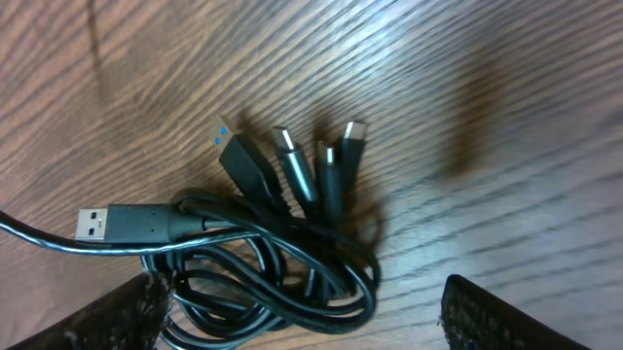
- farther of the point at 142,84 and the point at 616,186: The point at 142,84.
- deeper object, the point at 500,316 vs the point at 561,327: The point at 561,327.
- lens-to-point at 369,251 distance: 147 mm.
